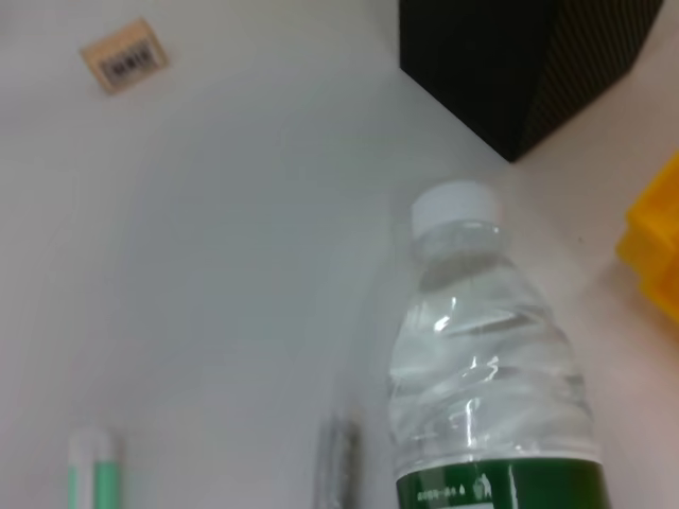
If the eraser is handed over to where the bottle at pixel (488,371) sits, which way does it travel in the image, right or left?
(A) right
(B) left
Answer: A
If a robot told to pick up whichever of the bottle at pixel (488,371) or the eraser is on the left grabbed the wrong one, which did it grab?
(A) the eraser
(B) the bottle
Answer: B
If the two were slid sideways, each keeping its distance from the camera, until they overlapped in the picture, which of the bottle at pixel (488,371) or the eraser would be on top?
(A) the bottle
(B) the eraser
Answer: A
